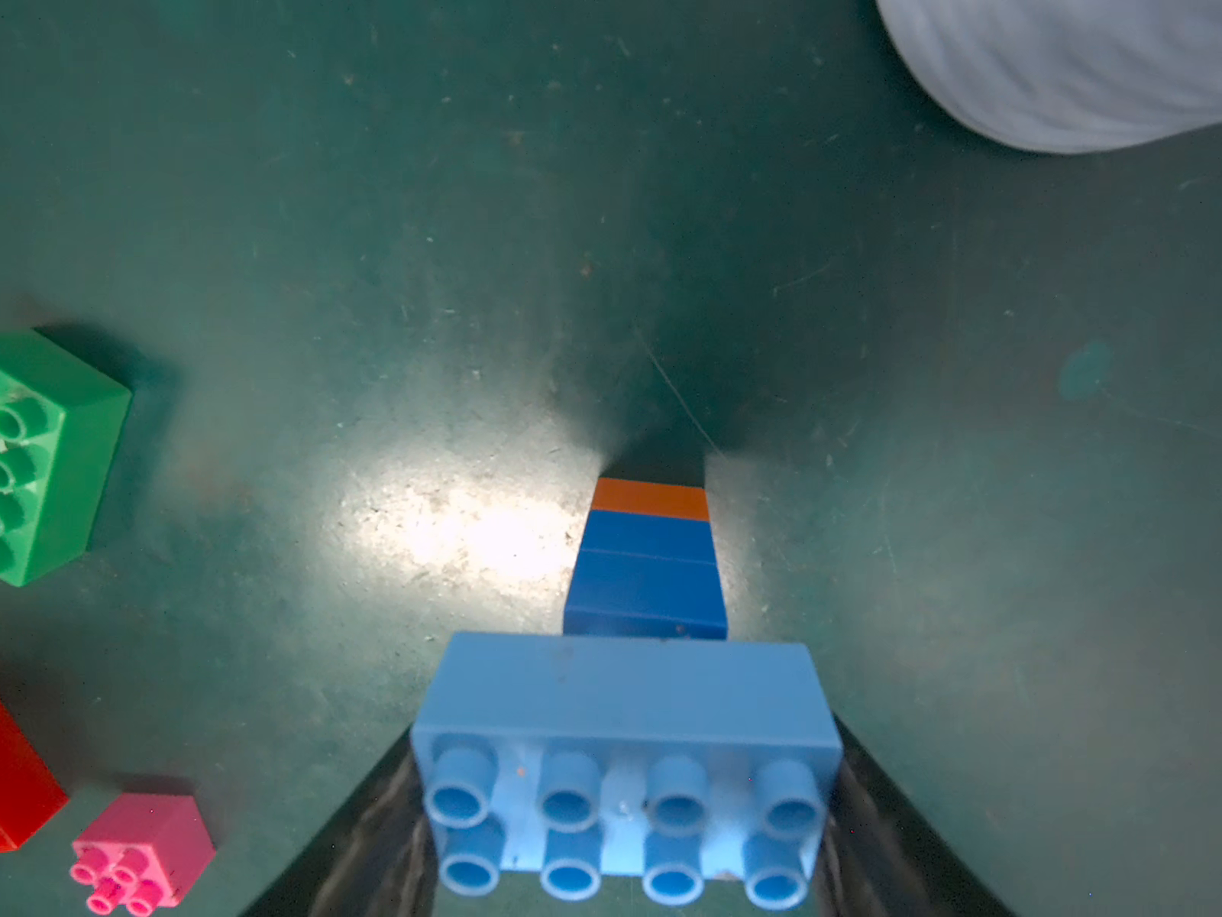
Input: Against the green brick @ <20, 434> as a reference, what is the depth of the long light blue lego brick @ <529, 701> relative to the camera? Answer farther or closer.
Output: closer
Input: When the green brick @ <20, 434> is moved to the long light blue lego brick @ <529, 701>, does it go right or left in the photo?
Output: right
Input: In the wrist camera image, which vertical direction is the green brick @ <20, 434> from the long light blue lego brick @ <529, 701>? Reply with down or up.
Output: up
